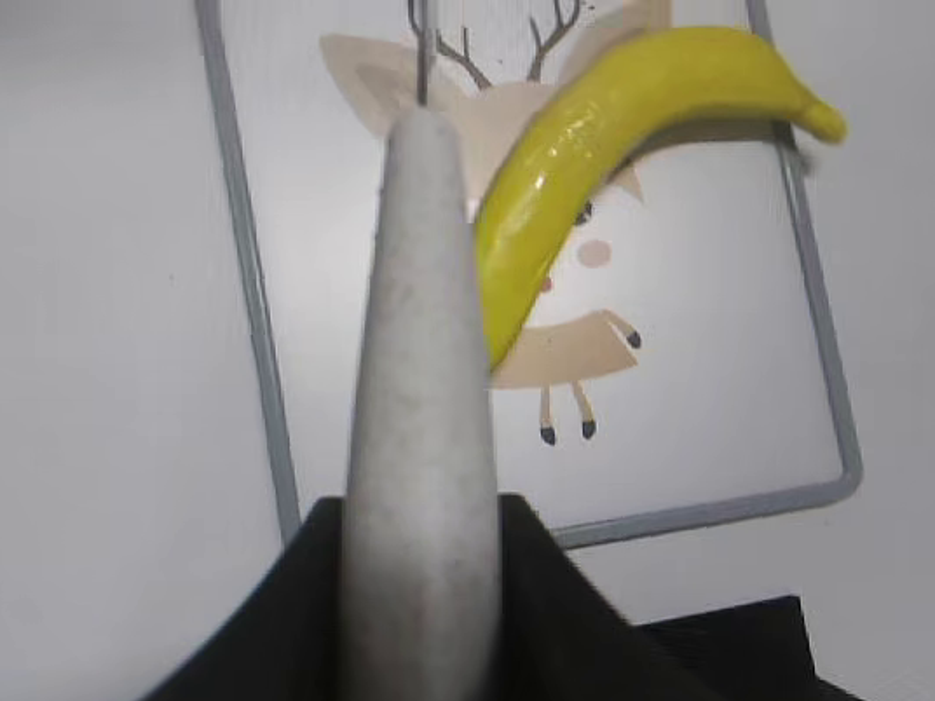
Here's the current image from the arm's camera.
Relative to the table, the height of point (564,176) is 3.4 cm.
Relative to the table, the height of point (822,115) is 1.9 cm.
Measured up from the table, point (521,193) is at 3.3 cm.
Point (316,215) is 0.0 cm above the table.
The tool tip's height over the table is 20.5 cm.
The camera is 32.8 cm above the table.
